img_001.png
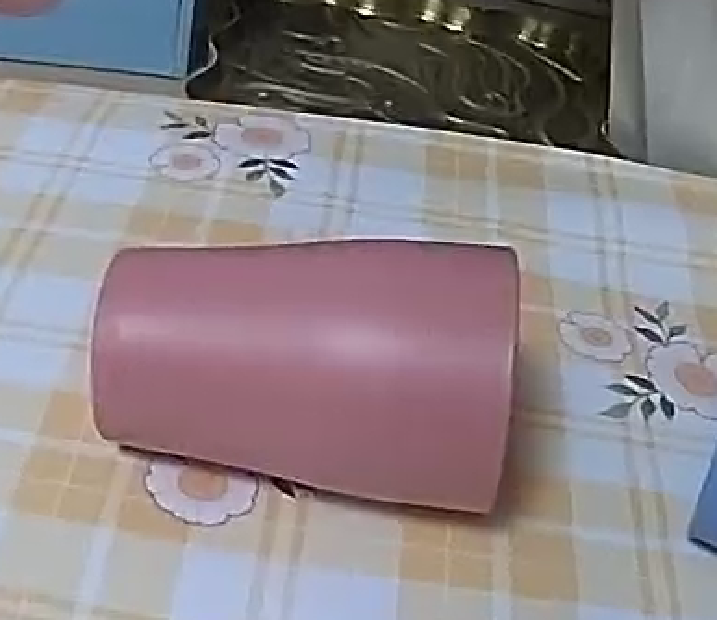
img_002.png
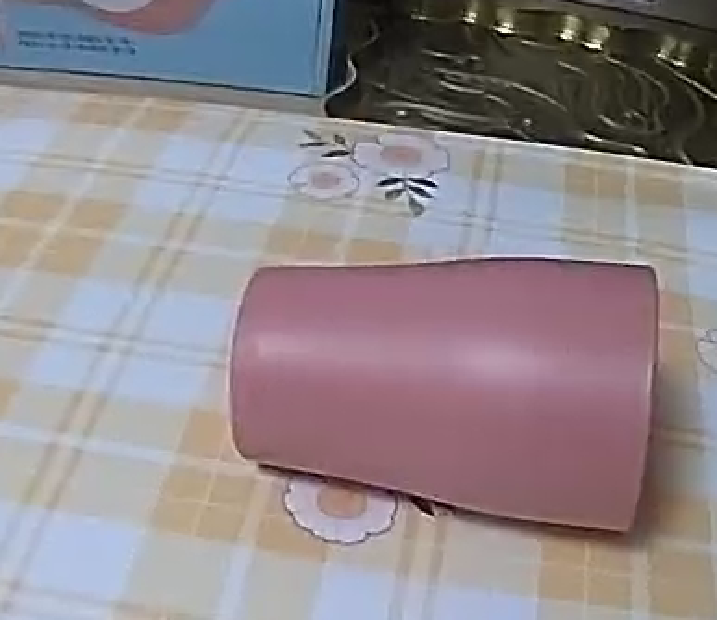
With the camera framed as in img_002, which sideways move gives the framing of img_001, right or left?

Right

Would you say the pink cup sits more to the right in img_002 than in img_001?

Yes

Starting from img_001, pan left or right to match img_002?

Left

